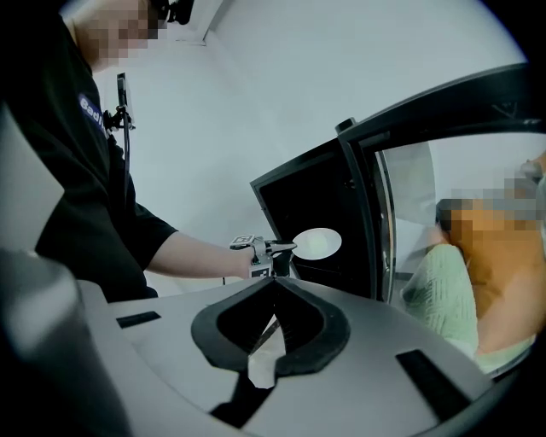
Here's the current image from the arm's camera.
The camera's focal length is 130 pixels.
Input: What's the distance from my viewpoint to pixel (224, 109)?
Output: 711 mm from the camera.
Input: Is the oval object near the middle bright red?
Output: No, the oval object is white.
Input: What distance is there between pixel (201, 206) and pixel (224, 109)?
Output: My estimate is 689 mm.
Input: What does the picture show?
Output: A fisheye view past a gripper shows a person in a dark T-shirt reaching toward a white oval object in front of a dark, boxy panel, with another person at the right.
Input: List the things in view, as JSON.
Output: ["person in a dark T-shirt", "white oval object", "dark boxy panel", "black frame", "black gripper parts", "second person", "pale green cloth", "pale wall"]
